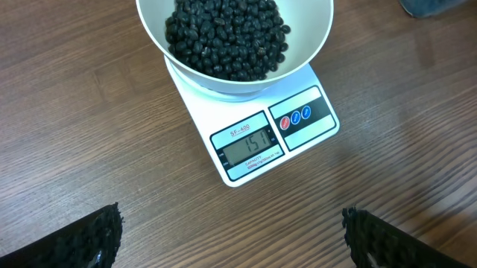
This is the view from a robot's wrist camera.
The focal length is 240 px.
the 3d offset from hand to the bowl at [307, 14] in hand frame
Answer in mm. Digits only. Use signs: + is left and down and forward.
(-69, -74, +201)
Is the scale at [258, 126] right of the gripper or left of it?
right
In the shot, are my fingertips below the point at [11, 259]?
no
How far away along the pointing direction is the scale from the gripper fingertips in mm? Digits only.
174
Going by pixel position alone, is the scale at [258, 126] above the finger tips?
yes
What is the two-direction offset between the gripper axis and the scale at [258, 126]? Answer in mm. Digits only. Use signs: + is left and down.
(-22, +38)
